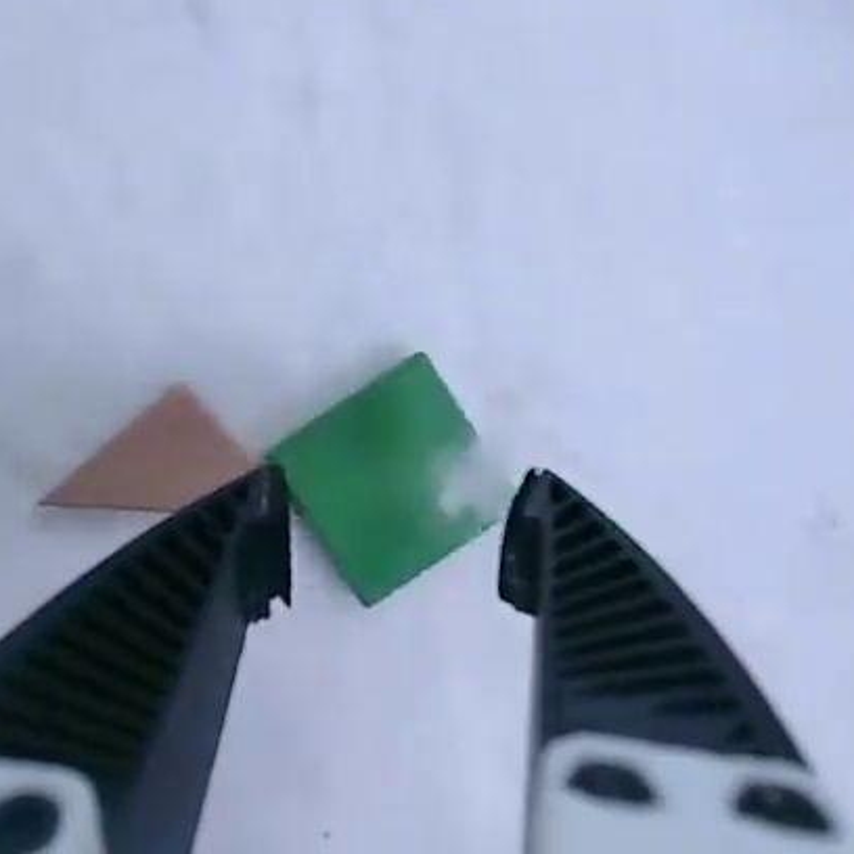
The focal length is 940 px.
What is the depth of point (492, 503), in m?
0.179
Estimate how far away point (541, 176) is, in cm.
18.8
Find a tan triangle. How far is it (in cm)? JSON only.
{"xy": [158, 453], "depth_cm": 17.6}
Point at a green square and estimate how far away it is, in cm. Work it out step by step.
Location: (381, 474)
Edges: (312, 532), (472, 425)
Size in the image = sqrt((472 - 312)^2 + (532 - 425)^2) = 192 px
Physical size: about 3.6 cm
Distance from the camera = focal length * physical size / size in the image = 940 * 3.6 / 192 = 17.6 cm
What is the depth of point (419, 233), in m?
0.186
